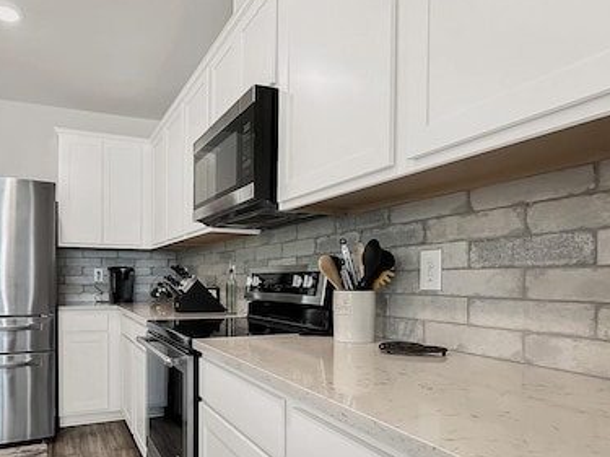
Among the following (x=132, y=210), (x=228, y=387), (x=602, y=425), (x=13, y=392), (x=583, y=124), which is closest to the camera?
(x=602, y=425)

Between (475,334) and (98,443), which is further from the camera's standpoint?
(98,443)

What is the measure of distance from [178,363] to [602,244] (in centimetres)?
125

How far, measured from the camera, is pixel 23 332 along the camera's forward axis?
263 cm

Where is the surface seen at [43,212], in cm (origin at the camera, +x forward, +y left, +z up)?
(280, 179, 12)

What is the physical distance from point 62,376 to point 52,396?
193mm

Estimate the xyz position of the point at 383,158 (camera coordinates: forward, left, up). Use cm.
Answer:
(114, -17, 16)

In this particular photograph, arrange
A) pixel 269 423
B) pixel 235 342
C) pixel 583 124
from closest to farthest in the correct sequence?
1. pixel 583 124
2. pixel 269 423
3. pixel 235 342

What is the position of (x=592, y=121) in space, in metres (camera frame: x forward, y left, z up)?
(0.81, -0.43, 0.16)

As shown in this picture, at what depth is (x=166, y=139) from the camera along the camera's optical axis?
3.06 m

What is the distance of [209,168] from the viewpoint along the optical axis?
6.66ft

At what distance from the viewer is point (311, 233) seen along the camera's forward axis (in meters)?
2.03

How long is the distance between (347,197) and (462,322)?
494mm

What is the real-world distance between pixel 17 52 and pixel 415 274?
287 cm

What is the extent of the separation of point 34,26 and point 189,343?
223cm

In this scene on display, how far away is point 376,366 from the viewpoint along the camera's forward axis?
42.8 inches

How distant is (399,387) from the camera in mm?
881

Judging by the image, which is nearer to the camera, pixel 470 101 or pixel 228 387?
pixel 470 101

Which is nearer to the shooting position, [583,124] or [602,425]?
[602,425]

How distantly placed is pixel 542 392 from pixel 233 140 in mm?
1309

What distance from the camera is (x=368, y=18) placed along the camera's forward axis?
1.20 meters

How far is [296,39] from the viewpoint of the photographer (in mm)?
1508

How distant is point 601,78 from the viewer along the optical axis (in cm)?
76
